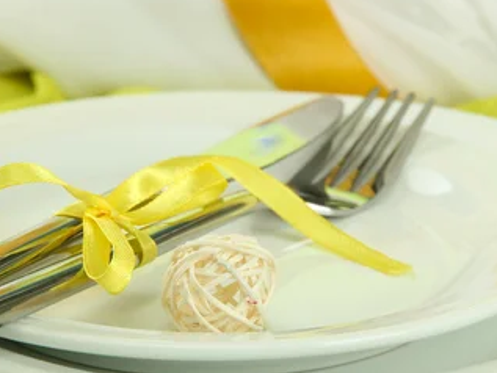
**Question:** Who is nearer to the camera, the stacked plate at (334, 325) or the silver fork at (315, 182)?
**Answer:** The stacked plate

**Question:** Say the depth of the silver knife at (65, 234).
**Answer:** Approximately 514 mm

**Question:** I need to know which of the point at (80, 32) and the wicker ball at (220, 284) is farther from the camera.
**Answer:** The point at (80, 32)

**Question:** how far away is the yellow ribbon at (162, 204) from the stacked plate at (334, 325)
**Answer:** Approximately 69 mm

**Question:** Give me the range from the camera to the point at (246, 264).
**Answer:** Approximately 498 mm

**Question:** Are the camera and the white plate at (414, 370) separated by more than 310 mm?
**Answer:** Yes

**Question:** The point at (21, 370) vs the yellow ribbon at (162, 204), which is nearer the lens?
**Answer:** The point at (21, 370)

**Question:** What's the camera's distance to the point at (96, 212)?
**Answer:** Approximately 513 mm

